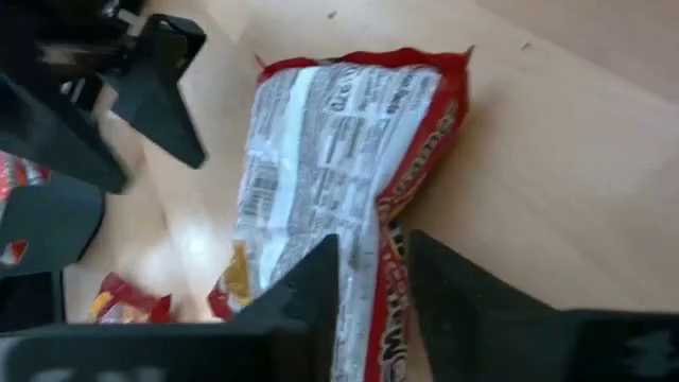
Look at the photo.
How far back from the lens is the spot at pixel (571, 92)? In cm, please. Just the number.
11.6

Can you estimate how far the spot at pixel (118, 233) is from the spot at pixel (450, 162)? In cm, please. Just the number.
34.0

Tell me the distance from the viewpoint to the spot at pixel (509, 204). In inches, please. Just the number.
4.8

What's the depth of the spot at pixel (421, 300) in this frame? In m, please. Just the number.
0.089

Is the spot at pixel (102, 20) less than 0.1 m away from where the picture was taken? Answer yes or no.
No.

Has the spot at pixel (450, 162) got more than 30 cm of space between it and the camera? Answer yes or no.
No.

